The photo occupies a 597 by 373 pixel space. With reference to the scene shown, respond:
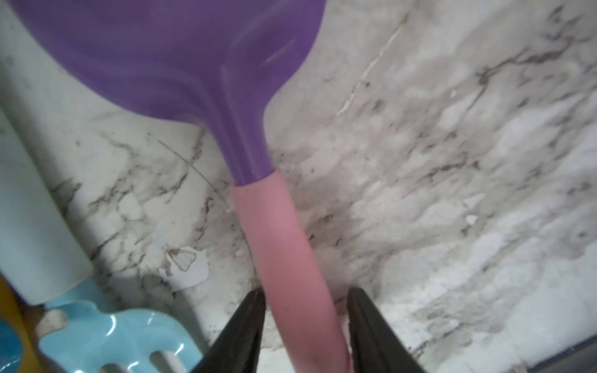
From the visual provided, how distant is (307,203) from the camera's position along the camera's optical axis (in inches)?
3.22

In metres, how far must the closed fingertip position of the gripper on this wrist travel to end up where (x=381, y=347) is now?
0.041

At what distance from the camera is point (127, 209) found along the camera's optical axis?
82 mm

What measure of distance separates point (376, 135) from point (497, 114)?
0.042 m

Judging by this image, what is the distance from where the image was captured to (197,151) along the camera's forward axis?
7.5 centimetres

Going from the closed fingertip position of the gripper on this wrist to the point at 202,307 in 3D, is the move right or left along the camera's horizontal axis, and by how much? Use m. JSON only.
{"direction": "left", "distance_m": 0.045}

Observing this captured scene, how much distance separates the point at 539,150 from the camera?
0.077 metres

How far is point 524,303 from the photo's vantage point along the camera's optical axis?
0.315 feet

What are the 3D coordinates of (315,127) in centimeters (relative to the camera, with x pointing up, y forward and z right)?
(1.9, 7.4, 0.6)

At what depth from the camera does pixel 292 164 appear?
7.8 cm

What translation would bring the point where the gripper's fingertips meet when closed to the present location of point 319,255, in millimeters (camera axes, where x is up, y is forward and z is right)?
(23, -7, 8)

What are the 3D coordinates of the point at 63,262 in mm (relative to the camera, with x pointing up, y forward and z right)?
(-26, 75, -85)

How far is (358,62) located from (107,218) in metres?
0.110

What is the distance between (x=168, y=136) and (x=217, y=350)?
0.066 m

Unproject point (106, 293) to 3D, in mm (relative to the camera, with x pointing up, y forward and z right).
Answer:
(-46, 94, -87)

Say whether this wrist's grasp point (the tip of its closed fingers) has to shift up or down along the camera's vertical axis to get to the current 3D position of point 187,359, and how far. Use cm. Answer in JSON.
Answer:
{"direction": "down", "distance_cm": 2.3}

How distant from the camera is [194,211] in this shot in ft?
0.270

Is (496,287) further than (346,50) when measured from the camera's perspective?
Yes

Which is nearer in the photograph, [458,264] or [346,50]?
[346,50]

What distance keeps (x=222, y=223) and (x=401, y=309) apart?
88 mm

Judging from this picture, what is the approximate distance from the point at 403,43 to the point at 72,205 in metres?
0.133

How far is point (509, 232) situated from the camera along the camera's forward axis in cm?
8.6

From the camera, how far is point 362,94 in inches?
2.81

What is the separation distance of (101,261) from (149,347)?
0.134 ft

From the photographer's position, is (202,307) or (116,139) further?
(202,307)
